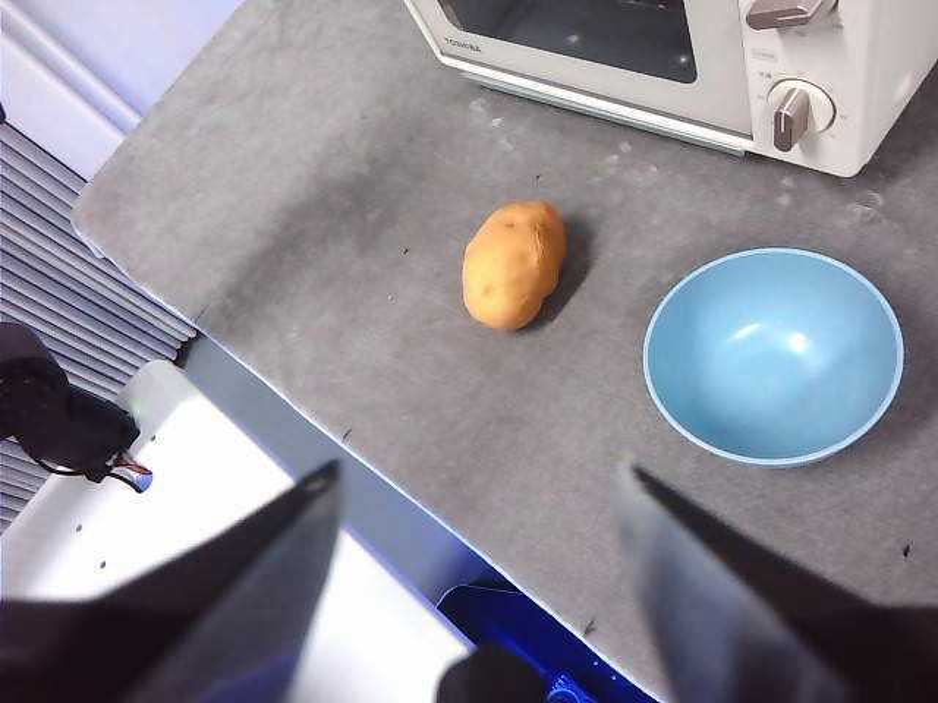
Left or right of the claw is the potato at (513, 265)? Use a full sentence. To line up with the potato at (513, 265), the gripper must shift right.
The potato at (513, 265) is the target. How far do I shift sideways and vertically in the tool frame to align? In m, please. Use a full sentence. The alignment correction needed for the potato at (513, 265) in the end effector's frame is 0.022 meters to the right and 0.032 meters down.
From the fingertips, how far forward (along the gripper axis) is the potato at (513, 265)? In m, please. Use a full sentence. The approach depth from the fingertips to the potato at (513, 265) is about 0.304 meters.
